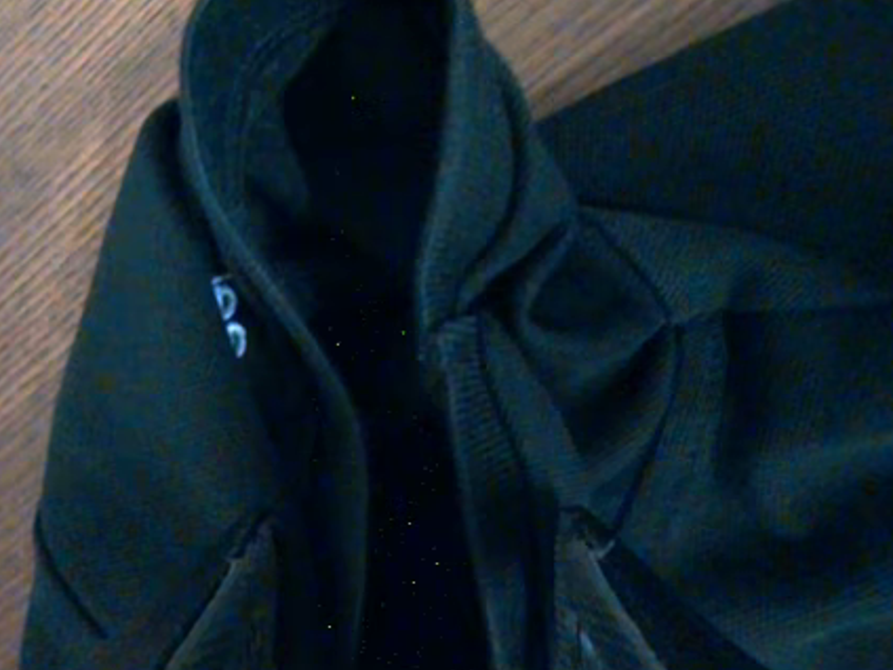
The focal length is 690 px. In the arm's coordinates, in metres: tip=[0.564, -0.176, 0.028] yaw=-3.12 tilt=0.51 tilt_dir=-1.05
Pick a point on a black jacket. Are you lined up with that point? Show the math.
Black jacket: pixel (584, 395)
Spot straight below the gripper: (442, 506)
Error right in the image ~ 0.022 m
Error up in the image ~ 0.019 m
Image right, in the arm's axes = (cos(yaw), sin(yaw)) = (cos(-3.12), sin(-3.12)) = (-1.000, -0.022)
Image up, in the arm's axes = (-sin(yaw), cos(yaw)) = (0.022, -1.000)
Move = error right * image right + error up * image up = 0.022 * (-1.000, -0.022) + 0.019 * (0.022, -1.000) = (-0.022, -0.019) m
Target = tip + move = (0.564, -0.176) + (-0.022, -0.019) = (0.542, -0.195) m
Length of the move = sqrt((-0.022)**2 + (-0.019)**2) = 0.029 m
Lined up (within 0.02 m)? 0.029 >= 0.02, so no
